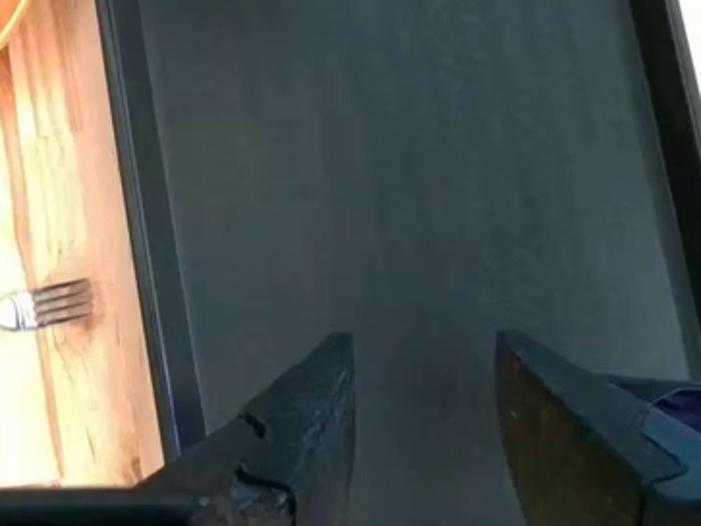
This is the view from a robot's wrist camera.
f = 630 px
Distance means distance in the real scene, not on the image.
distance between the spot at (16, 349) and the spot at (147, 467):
10.8 cm.
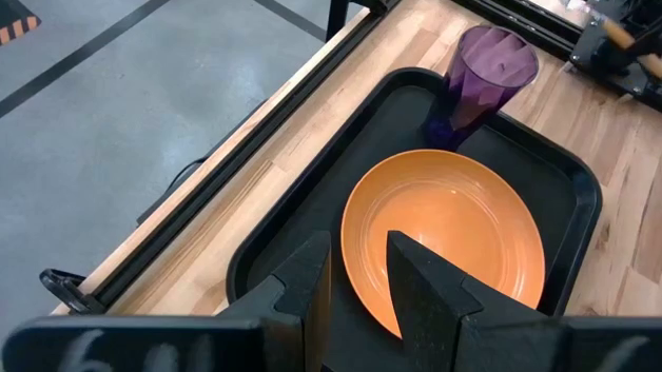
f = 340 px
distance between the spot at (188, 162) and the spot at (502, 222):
124.7 cm.
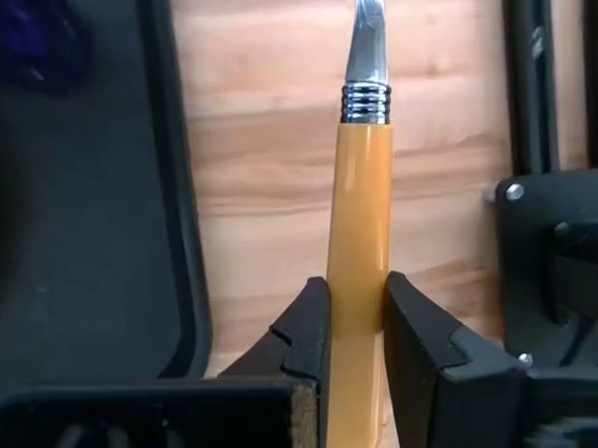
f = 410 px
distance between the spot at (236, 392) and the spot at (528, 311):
26.4 cm.
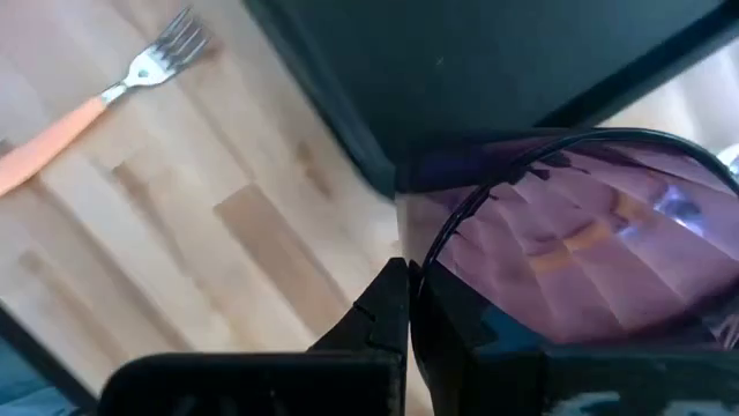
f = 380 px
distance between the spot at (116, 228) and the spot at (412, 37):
26.7 cm.
